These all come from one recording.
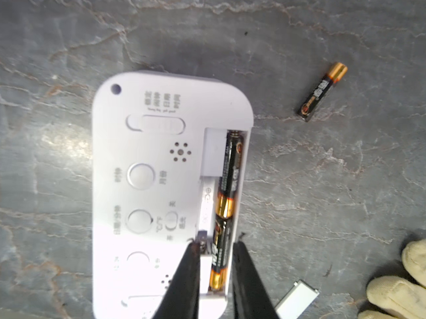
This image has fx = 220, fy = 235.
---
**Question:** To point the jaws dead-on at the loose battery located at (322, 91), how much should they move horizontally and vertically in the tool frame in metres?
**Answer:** Right by 0.073 meters, up by 0.042 meters.

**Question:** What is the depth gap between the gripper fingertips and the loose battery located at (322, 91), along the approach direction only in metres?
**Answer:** 0.086 meters.

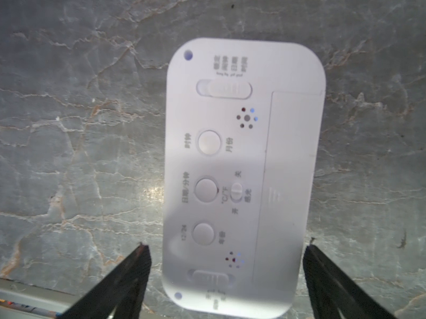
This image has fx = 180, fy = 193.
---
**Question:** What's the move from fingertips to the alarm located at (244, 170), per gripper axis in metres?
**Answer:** Right by 0.009 meters, up by 0.041 meters, forward by 0.015 meters.

